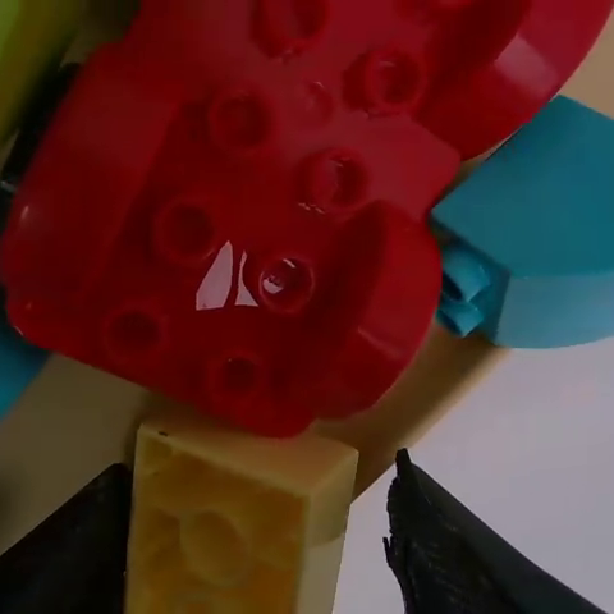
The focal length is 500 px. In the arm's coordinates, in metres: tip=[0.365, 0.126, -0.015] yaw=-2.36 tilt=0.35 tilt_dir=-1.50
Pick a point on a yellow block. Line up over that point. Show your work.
Yellow block: at (219, 545)
Spot straight below the gripper: (259, 493)
Offset right in the image ≈ -0.011 m
Offset up in the image ≈ 0.004 m
Image right, in the arm's axes = (cos(yaw), sin(yaw)) = (cos(-2.36), sin(-2.36)) = (-0.710, -0.704)
Image up, in the arm's axes = (-sin(yaw), cos(yaw)) = (0.704, -0.710)
Move = offset right × image right + offset up × image up = -0.011 × (-0.710, -0.704) + 0.004 × (0.704, -0.710) = (0.011, 0.005) m
Target = tip + move = (0.365, 0.126) + (0.011, 0.005) = (0.376, 0.131) m
Length of the move = √(0.011² + 0.005²) = 0.012 m
Lined up already (within 0.02 m)? 0.012 < 0.02, so yes
